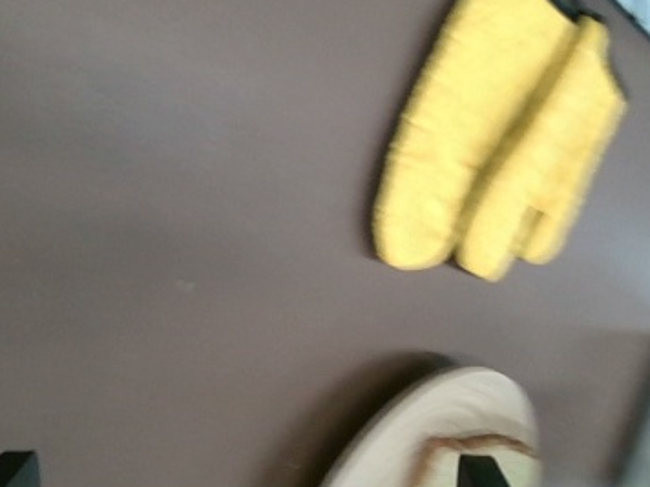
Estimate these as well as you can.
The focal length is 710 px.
Prompt: Depth estimate for the point at 627,343, please. Give it in mm. Leave out the unit.
Response: 885

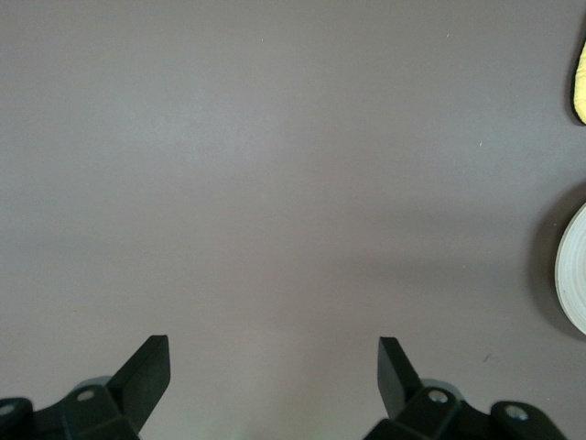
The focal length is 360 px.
Prompt: Depth estimate for the point at 298,340, please. Give it in mm. Leave out the unit.
Response: 652

